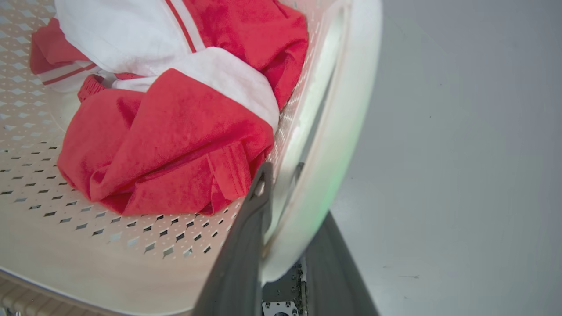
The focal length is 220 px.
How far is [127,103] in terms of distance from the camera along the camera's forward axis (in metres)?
0.174

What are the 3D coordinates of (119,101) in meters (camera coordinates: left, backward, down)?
(0.130, -0.173, -0.045)

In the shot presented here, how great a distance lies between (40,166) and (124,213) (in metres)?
0.091

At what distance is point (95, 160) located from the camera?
0.562 ft

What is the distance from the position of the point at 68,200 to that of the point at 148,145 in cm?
8.4

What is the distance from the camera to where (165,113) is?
0.529 feet

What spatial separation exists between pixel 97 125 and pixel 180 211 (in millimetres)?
97

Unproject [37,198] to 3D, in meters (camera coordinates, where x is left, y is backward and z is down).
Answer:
(0.188, -0.159, 0.033)

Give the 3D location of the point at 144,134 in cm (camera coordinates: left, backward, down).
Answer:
(10.1, -16.2, -1.6)

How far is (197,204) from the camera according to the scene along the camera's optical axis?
18.7 cm

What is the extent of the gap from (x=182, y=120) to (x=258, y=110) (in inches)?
2.31

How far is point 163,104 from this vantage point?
0.527 feet

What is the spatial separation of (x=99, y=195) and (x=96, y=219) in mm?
20

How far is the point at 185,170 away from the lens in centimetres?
17.8

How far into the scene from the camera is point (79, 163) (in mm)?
169

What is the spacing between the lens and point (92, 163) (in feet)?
0.561

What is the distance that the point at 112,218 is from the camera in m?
0.173

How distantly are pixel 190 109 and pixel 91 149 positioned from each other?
89 mm
